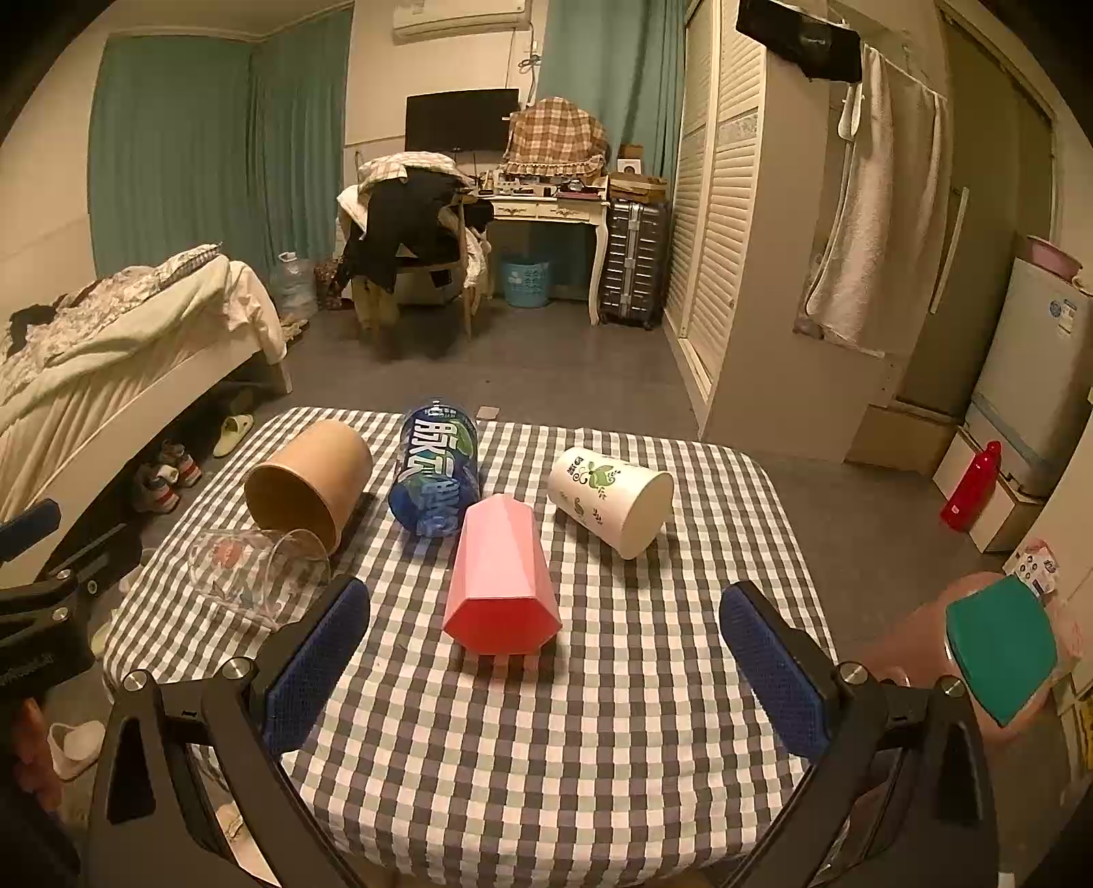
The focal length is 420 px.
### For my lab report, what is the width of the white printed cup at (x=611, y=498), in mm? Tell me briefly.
The white printed cup at (x=611, y=498) measures 59 millimetres across.

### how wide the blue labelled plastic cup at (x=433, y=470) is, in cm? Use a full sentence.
Side to side, the width of the blue labelled plastic cup at (x=433, y=470) is about 6.2 centimetres.

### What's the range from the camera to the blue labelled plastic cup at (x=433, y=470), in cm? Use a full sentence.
Along the camera's viewing axis, the blue labelled plastic cup at (x=433, y=470) is 28.8 centimetres out.

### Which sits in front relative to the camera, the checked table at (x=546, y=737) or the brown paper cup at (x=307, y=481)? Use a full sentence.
Between the checked table at (x=546, y=737) and the brown paper cup at (x=307, y=481), the one closer to the camera is the checked table.

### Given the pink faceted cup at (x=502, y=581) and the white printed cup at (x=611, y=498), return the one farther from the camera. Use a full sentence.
Ranking the pink faceted cup at (x=502, y=581) and the white printed cup at (x=611, y=498) by depth, the farther comes out as the white printed cup.

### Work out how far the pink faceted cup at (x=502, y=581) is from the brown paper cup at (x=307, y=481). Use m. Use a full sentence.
In the real scene, the pink faceted cup at (x=502, y=581) and the brown paper cup at (x=307, y=481) are separated by 0.147 metres, point to point.

